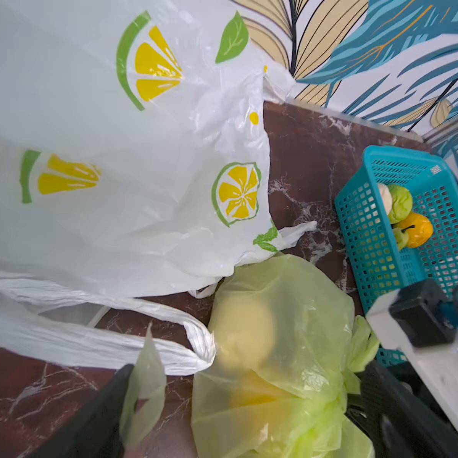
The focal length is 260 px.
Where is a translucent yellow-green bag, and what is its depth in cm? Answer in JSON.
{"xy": [270, 395], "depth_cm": 22.4}
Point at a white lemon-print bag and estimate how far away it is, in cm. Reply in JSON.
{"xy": [163, 151], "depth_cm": 22.7}
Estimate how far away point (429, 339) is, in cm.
17.0
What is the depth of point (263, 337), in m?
0.24
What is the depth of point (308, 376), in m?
0.22
